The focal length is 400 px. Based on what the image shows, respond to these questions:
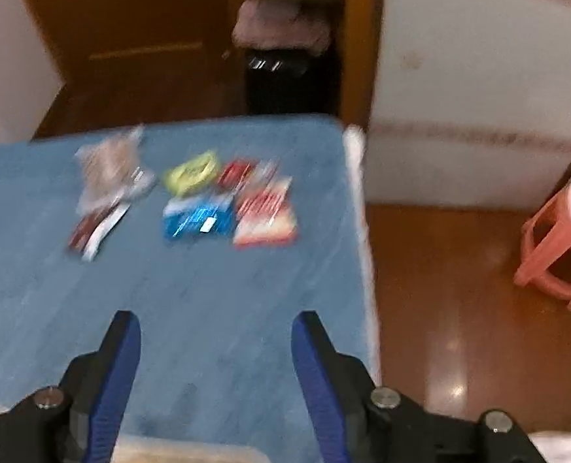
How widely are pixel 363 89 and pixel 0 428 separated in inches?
36.86

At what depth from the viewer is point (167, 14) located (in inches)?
52.89

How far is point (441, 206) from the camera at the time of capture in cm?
128.8

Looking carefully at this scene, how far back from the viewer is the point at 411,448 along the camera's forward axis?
66mm

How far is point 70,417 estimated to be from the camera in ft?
0.213

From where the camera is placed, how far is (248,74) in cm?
115.4

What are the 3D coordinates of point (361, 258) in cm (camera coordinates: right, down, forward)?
(8.7, 3.1, 45.0)

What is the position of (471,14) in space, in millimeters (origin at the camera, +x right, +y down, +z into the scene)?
(417, -447, 695)

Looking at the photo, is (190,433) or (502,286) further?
(502,286)

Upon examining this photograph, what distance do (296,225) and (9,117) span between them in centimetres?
139.2

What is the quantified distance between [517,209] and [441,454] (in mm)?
1453

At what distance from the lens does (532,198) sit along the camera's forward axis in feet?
3.974

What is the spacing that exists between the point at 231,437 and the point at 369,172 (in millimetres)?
945

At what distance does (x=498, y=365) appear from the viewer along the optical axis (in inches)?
39.70

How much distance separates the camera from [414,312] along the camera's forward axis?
43.59 inches

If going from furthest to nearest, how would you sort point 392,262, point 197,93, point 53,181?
point 197,93
point 392,262
point 53,181

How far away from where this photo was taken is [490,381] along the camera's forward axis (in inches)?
38.86

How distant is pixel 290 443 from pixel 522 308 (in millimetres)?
1064

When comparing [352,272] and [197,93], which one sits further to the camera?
[197,93]

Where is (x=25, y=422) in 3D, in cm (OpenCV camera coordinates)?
(-4.9, 3.9, 6.0)

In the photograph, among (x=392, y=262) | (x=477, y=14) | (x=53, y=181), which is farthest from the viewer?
(x=392, y=262)

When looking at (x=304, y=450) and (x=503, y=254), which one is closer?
(x=304, y=450)

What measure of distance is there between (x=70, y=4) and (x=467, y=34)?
1442 millimetres
